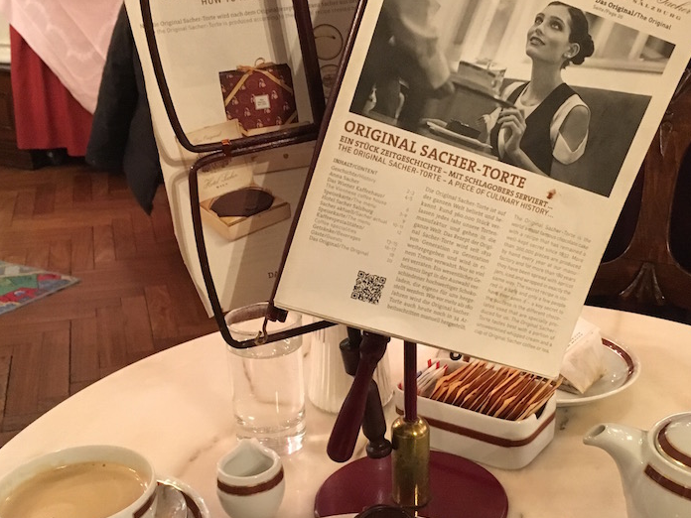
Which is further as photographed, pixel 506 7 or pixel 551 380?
pixel 551 380

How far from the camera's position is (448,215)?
554mm

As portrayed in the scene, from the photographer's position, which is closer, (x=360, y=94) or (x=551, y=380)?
(x=360, y=94)

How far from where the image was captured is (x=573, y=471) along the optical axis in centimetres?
71

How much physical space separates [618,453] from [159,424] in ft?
1.41

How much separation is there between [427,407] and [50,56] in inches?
131

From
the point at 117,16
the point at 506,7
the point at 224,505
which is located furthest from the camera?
the point at 117,16

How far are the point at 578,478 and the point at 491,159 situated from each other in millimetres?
309

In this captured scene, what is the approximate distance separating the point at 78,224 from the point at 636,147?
301cm

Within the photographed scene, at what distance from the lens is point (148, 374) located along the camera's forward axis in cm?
89

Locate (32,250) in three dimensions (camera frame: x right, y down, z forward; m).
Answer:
(-1.08, -0.03, 3.10)

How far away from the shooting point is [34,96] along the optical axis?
3822mm

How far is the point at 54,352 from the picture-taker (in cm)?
237

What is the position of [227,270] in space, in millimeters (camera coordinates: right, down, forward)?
(-86, 9, 649)

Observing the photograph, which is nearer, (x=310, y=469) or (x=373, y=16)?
(x=373, y=16)

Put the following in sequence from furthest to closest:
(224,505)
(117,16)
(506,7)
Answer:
(117,16)
(224,505)
(506,7)

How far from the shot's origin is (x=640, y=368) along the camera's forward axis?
0.85m

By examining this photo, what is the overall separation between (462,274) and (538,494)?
23 cm

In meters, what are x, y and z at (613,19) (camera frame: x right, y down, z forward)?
(0.16, -0.15, 0.53)

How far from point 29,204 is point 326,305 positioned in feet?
10.7

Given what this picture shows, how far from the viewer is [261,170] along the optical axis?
63 centimetres

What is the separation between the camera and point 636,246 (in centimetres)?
118

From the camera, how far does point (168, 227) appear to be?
3.22 meters
